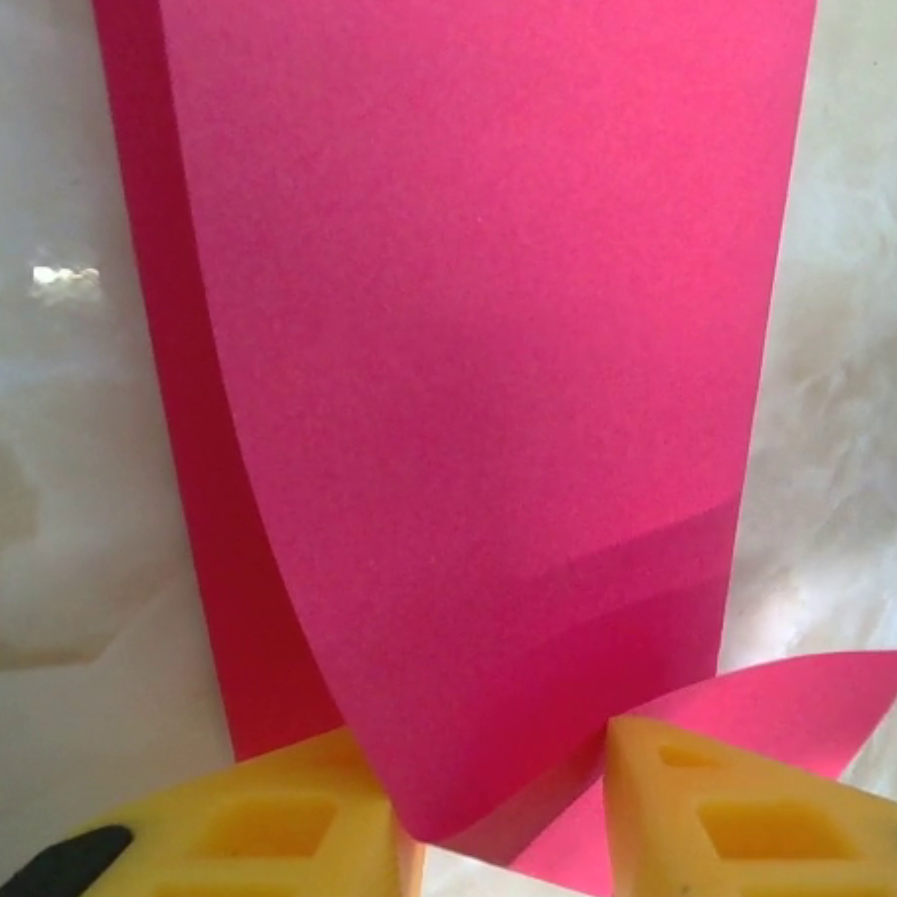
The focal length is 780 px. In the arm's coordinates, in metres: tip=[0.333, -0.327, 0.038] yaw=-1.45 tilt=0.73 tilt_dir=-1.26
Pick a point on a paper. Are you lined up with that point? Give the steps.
Paper: pixel (489, 212)
Where the gripper would land if lowered straight down: (421, 676)
Offset right in the image ≈ 0.010 m
Offset up in the image ≈ 0.061 m
Image right, in the arm's axes = (cos(yaw), sin(yaw)) = (cos(-1.45), sin(-1.45)) = (0.121, -0.993)
Image up, in the arm's axes = (-sin(yaw), cos(yaw)) = (0.993, 0.121)
Move = offset right · image right + offset up · image up = 0.010 · (0.121, -0.993) + 0.061 · (0.993, 0.121) = (0.062, -0.003) m
Target = tip + move = (0.333, -0.327) + (0.062, -0.003) = (0.395, -0.330) m
Length of the move = √(0.062² + (-0.003)²) = 0.062 m
Lined up (within 0.02 m)? 0.062 ≥ 0.02, so no
